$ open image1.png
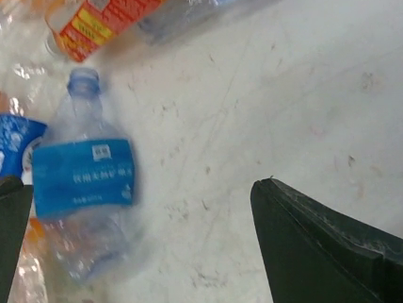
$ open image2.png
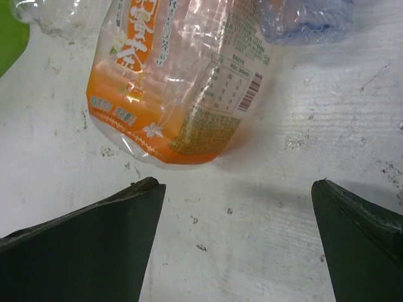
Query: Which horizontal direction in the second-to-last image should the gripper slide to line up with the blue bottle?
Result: Left
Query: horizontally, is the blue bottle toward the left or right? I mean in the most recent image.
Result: Right
